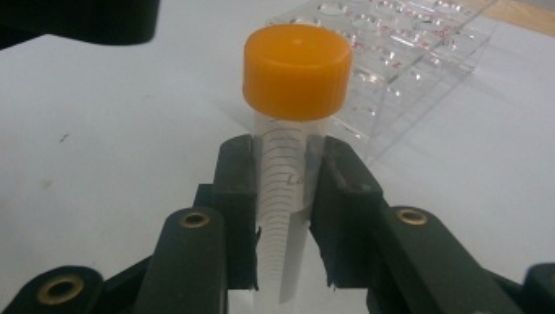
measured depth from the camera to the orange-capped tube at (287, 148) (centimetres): 7.8
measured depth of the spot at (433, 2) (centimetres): 22.1
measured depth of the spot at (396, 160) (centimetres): 22.8
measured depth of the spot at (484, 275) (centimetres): 5.9
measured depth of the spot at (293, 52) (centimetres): 6.7
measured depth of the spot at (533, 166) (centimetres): 22.6
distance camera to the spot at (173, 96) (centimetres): 26.9
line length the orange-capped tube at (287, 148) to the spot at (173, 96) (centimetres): 21.2
